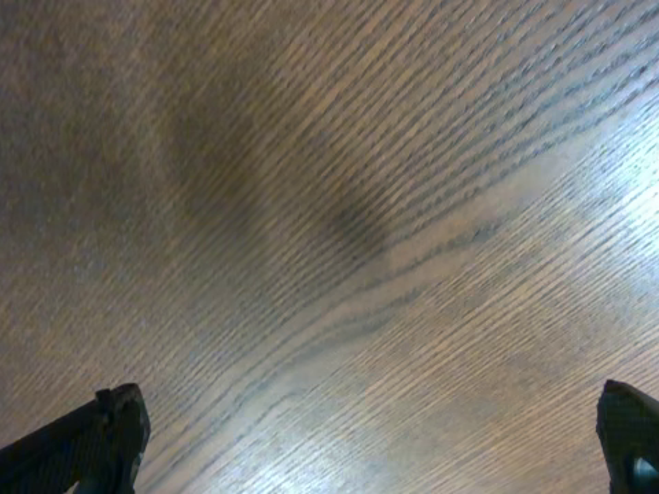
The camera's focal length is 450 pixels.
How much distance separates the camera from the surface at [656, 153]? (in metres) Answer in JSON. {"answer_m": 0.127}
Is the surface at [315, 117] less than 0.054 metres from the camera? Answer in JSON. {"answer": false}
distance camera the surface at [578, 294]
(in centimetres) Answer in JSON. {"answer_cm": 14.8}
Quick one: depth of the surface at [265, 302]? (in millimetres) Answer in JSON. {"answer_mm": 162}
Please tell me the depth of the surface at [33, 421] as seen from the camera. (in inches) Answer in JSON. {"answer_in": 7.8}
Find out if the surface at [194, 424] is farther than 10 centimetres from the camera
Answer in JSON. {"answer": true}
